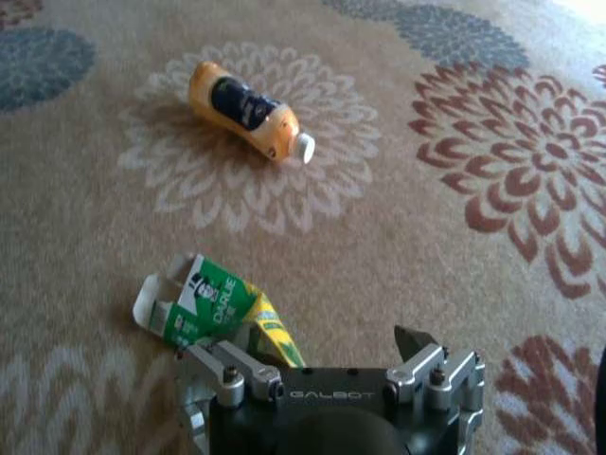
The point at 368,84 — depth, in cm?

Around 63.5 centimetres.

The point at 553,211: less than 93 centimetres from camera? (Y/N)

Y.

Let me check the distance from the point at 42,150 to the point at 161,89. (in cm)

Around 19.1 centimetres.

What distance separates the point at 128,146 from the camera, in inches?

Around 18.0 inches.

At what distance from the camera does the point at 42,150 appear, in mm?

Around 436 millimetres.

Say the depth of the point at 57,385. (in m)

Around 0.279 metres.

